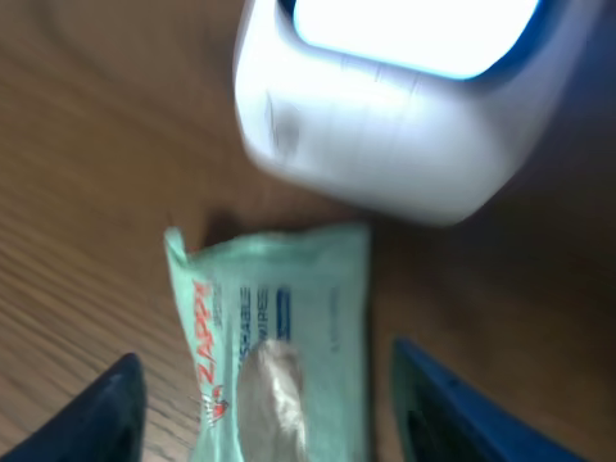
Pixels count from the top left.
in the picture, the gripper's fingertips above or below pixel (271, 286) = below
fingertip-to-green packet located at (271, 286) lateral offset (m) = right: 0.006
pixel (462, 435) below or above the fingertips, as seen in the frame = below
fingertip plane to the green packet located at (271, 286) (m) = 0.067
